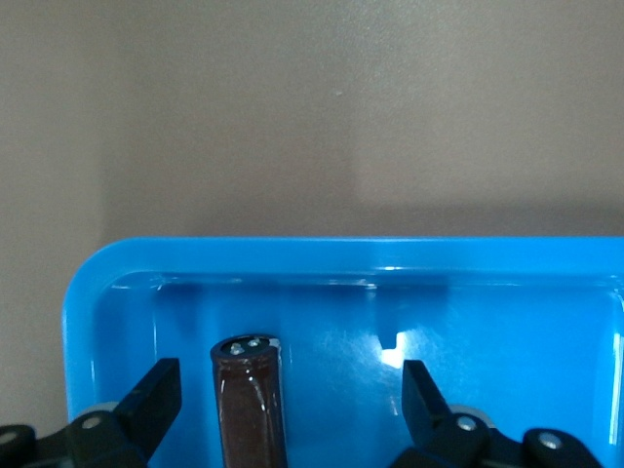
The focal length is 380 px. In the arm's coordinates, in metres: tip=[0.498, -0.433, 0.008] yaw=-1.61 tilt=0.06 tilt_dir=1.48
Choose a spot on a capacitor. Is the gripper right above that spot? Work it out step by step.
Capacitor: pixel (251, 400)
Spot straight below the gripper: (294, 368)
Offset right in the image ≈ -0.016 m
Offset up in the image ≈ -0.003 m
Image right, in the arm's axes = (cos(yaw), sin(yaw)) = (cos(-1.61), sin(-1.61)) = (-0.039, -0.999)
Image up, in the arm's axes = (-sin(yaw), cos(yaw)) = (0.999, -0.039)
Move = offset right · image right + offset up · image up = -0.016 · (-0.039, -0.999) + (-0.003) · (0.999, -0.039) = (-0.002, 0.016) m
Target = tip + move = (0.498, -0.433) + (-0.002, 0.016) = (0.496, -0.417) m
Distance to move = √((-0.002)² + 0.016²) = 0.016 m
Lined up (within 0.02 m)? 0.016 < 0.02, so yes
